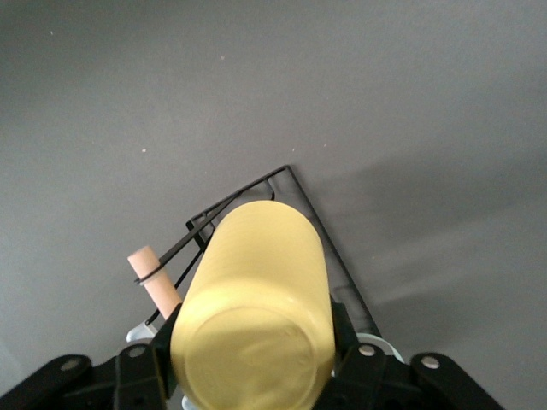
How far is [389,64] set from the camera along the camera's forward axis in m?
0.294

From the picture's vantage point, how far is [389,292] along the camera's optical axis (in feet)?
1.161

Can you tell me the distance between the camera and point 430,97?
296 mm

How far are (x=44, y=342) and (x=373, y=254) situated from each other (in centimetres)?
46.5

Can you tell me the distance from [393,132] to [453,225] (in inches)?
4.33

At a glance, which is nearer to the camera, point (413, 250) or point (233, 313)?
point (233, 313)

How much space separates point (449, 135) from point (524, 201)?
0.310 feet

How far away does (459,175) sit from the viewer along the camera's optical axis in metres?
0.309

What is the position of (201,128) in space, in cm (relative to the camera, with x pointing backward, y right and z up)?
(-33.9, -7.7, 8.0)

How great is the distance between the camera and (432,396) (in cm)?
9.4

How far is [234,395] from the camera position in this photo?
124 mm

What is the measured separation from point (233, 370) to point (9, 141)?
1.366 feet

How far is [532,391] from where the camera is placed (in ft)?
1.169

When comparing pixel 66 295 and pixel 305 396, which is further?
pixel 66 295

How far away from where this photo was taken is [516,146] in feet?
0.966

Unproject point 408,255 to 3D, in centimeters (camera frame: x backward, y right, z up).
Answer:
(-33.9, 13.6, -5.1)

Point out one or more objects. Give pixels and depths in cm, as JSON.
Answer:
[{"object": "yellow cup", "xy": [252, 312], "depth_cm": 11.6}]

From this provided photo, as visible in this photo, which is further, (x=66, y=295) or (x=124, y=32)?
(x=66, y=295)
